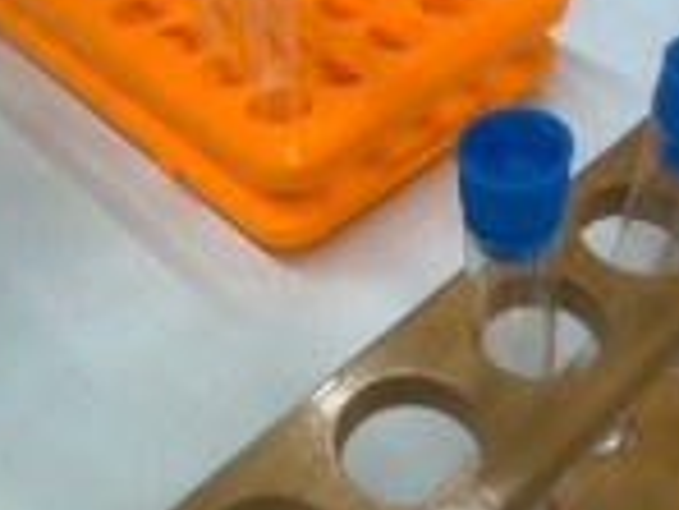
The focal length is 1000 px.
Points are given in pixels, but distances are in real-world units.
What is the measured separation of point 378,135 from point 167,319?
0.257 ft

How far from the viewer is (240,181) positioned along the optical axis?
283 millimetres

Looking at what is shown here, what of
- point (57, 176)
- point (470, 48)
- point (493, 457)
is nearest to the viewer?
point (493, 457)

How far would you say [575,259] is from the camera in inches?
6.92

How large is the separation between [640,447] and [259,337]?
0.103 metres

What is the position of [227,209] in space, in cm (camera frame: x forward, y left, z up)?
(28.6, 3.2, 1.4)

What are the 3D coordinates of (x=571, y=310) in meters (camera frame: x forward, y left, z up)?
(0.177, -0.041, -0.009)

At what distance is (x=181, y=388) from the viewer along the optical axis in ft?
0.875

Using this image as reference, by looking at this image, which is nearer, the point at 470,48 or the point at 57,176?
the point at 470,48

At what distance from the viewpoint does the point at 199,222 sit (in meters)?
0.307

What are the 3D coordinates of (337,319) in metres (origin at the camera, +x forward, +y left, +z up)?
(0.279, 0.001, -0.017)

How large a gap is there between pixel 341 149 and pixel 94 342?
3.45 inches

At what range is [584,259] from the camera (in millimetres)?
176

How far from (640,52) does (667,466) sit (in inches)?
6.99

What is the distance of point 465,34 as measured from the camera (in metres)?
0.285

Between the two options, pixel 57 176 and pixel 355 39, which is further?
pixel 57 176

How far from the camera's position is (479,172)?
0.463 ft

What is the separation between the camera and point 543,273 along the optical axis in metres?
0.153

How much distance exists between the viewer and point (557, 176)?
0.132 meters

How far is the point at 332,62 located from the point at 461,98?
1.77 inches

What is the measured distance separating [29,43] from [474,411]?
249 millimetres

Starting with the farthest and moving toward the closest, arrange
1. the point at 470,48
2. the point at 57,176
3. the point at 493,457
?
the point at 57,176 → the point at 470,48 → the point at 493,457
